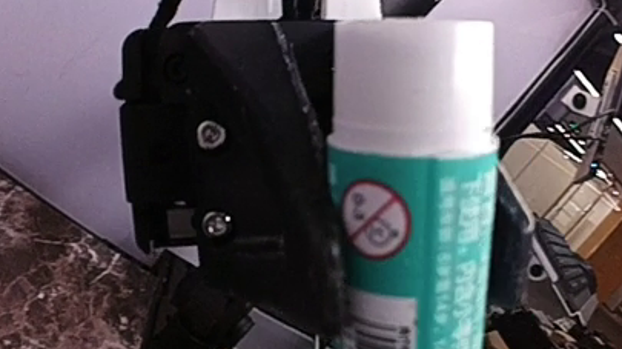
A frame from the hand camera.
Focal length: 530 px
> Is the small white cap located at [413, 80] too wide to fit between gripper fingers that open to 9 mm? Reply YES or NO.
YES.
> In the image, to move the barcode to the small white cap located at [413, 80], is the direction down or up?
Up.
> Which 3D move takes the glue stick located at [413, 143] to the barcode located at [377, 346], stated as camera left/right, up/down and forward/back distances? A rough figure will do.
Left 5 mm; down 27 mm; forward 8 mm.
